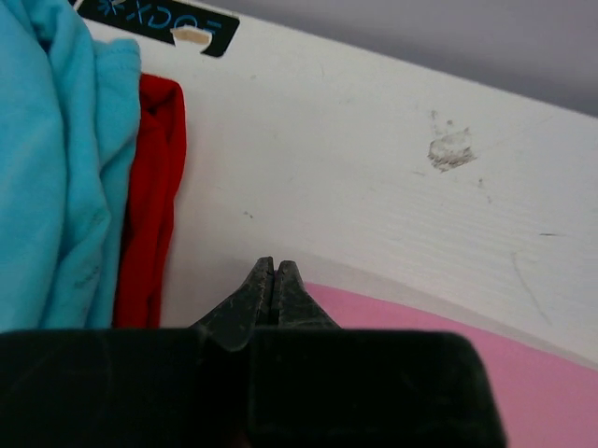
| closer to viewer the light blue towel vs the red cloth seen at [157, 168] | The light blue towel. |
